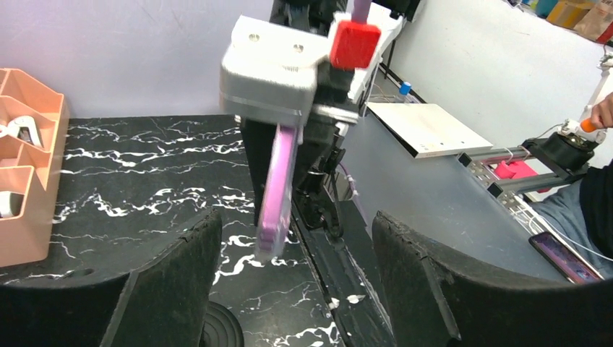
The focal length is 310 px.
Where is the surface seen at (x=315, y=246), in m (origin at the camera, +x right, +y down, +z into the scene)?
(0.024, 0.115, 0.514)

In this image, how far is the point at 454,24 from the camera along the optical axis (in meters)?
2.353

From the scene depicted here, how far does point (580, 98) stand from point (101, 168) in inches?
89.57

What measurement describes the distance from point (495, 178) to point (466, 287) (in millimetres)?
846

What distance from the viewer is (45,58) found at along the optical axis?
1.759 feet

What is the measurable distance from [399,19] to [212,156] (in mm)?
399

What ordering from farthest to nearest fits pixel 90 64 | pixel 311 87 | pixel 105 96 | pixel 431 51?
pixel 431 51 → pixel 105 96 → pixel 90 64 → pixel 311 87

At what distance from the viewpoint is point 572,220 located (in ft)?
2.611

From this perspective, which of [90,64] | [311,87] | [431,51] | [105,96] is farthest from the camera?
[431,51]

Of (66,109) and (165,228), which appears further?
(66,109)

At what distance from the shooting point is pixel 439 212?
2.117ft

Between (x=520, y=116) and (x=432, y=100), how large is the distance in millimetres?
719

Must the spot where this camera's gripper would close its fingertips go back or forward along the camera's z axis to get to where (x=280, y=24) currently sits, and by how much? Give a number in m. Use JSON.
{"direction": "forward", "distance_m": 0.065}

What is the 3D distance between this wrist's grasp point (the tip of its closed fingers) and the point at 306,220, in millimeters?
395

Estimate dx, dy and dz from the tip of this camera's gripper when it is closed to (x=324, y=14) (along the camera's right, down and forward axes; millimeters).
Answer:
(19, -130, 65)

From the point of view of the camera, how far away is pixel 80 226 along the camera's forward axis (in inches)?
17.48

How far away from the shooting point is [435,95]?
257.3 cm

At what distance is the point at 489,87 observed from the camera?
2156mm

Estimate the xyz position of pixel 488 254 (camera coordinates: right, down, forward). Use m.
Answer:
(0.360, 0.150, 0.594)

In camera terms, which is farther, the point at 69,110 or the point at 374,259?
the point at 69,110

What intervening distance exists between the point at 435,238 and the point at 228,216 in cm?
38.5

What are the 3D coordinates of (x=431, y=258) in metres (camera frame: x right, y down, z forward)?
(0.036, 0.022, 0.085)

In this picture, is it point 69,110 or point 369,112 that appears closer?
point 69,110

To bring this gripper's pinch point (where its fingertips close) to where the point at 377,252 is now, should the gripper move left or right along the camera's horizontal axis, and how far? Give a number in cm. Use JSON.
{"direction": "right", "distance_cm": 3.6}

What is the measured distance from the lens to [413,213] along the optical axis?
62.7 cm

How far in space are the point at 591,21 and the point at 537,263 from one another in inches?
70.82

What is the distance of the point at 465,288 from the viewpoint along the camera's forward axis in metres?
0.065
